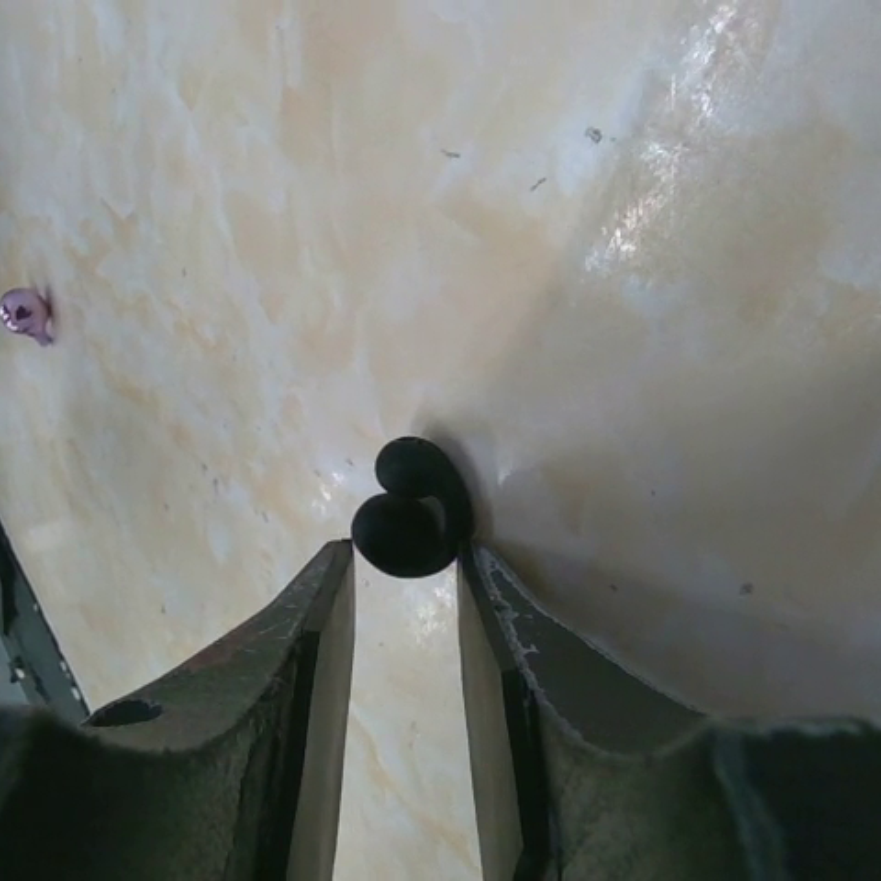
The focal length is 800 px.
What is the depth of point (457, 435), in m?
0.15
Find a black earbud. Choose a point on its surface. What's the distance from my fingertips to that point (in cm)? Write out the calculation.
Where the fingertips would meet: at (408, 556), depth ≈ 14.9 cm
Black earbud: at (415, 518), depth ≈ 14.6 cm
Forward = object depth − fingertip depth = 14.6 − 14.9 = -0.3 cm
Right of the fingertips ≈ 0.1 cm
Down from the fingertips ≈ -0.7 cm
Distance = √(forward² + right² + down²) = √((-0.3)² + 0.1² + (-0.7)²) = 0.8 cm
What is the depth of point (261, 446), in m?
0.21
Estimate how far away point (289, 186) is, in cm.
17.0
